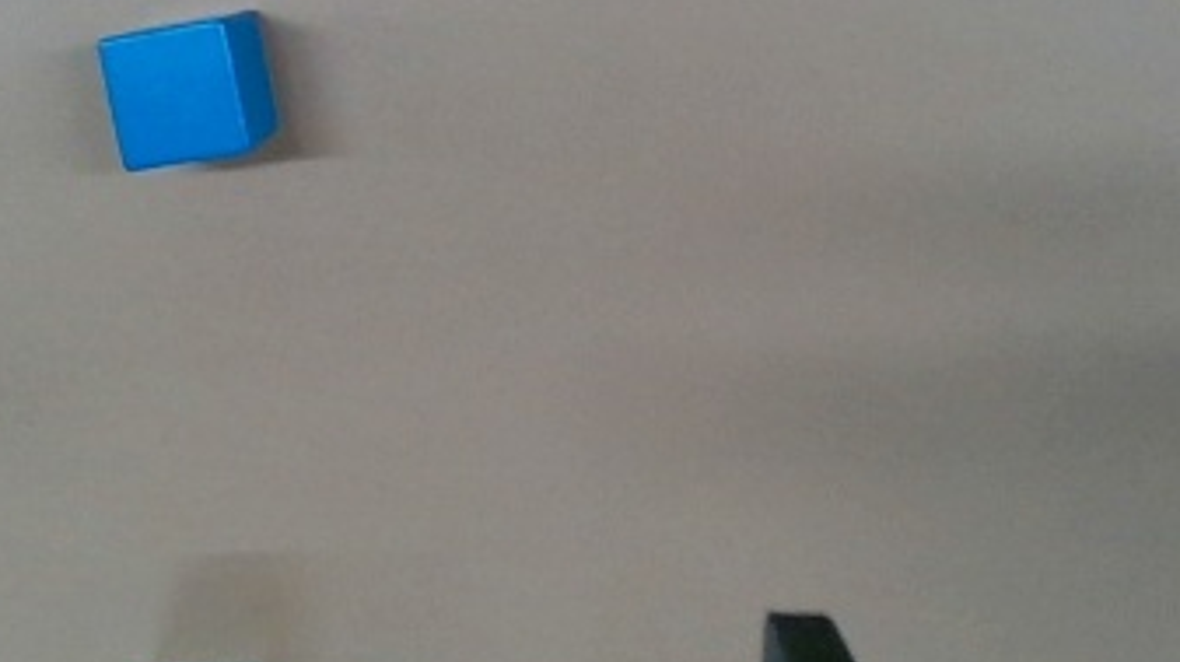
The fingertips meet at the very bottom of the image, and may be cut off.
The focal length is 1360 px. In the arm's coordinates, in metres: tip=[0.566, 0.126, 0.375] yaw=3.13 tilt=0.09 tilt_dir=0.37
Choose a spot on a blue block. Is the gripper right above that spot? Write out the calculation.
Blue block: at (190, 85)
Spot straight below the gripper: (511, 159)
Error right in the picture ≈ -0.114 m
Error up in the picture ≈ 0.036 m
Picture right, in the arm's axes = (cos(yaw), sin(yaw)) = (cos(3.13), sin(3.13)) = (-1.000, 0.012)
Picture up, in the arm's axes = (-sin(yaw), cos(yaw)) = (-0.012, -1.000)
Move = error right · picture right + error up · picture up = -0.114 · (-1.000, 0.012) + 0.036 · (-0.012, -1.000) = (0.114, -0.037) m
Target = tip + move = (0.566, 0.126) + (0.114, -0.037) = (0.680, 0.089) m
Length of the move = √(0.114² + (-0.037)²) = 0.120 m
Lined up (within 0.02 m)? 0.120 ≥ 0.02, so no
